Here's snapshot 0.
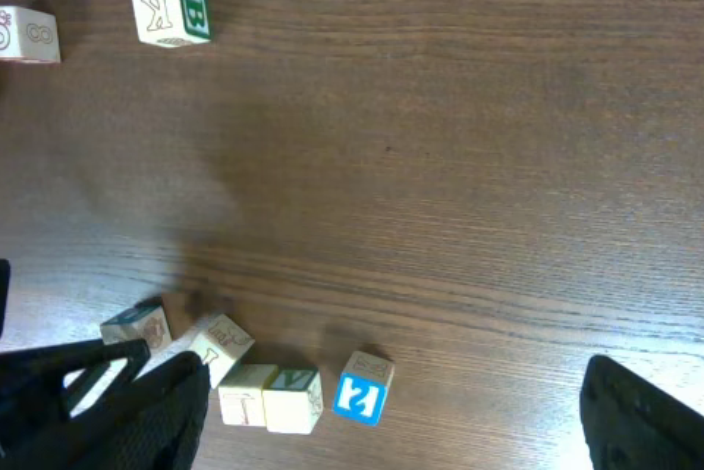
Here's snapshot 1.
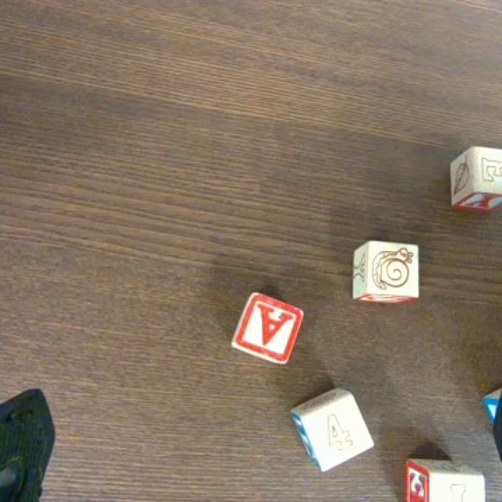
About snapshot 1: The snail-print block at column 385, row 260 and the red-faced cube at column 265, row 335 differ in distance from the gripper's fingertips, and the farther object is the snail-print block.
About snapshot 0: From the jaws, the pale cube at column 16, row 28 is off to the left as seen in the photo.
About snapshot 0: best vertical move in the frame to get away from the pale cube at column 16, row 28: down
